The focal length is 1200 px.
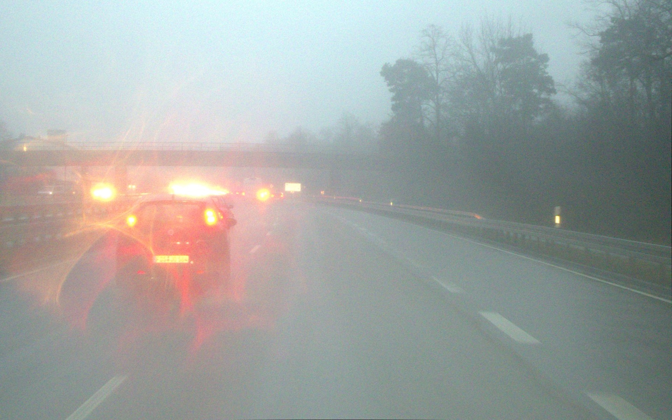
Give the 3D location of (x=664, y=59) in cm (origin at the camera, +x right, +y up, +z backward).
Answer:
(1106, 487, -4008)

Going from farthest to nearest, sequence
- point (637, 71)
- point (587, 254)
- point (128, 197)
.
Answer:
1. point (637, 71)
2. point (587, 254)
3. point (128, 197)

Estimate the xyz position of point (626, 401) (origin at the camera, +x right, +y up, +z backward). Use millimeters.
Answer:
(2102, -1398, -8620)

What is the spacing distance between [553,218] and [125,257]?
16.8 m

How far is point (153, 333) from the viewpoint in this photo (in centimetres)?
1628

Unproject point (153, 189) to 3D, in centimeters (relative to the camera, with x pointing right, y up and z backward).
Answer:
(-244, 22, -1626)

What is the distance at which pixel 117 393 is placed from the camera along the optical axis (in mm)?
9066

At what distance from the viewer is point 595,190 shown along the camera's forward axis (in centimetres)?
3034

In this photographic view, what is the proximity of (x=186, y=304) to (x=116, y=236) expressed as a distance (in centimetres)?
131

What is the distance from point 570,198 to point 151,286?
16664mm

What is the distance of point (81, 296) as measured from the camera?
1612cm

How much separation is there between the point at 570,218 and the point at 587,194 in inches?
28.9

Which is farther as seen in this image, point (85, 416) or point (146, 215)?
point (146, 215)

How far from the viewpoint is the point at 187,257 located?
16322 mm

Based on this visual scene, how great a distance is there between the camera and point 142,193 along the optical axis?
1600cm

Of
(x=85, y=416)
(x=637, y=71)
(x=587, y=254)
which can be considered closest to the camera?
(x=85, y=416)

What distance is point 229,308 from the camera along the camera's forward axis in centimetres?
1629

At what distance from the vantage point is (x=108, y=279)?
16.1m

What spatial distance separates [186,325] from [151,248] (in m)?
1.14

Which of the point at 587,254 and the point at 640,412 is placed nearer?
the point at 640,412

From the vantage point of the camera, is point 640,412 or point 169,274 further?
point 169,274

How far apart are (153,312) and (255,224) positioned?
71.8 inches

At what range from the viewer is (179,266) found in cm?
1633
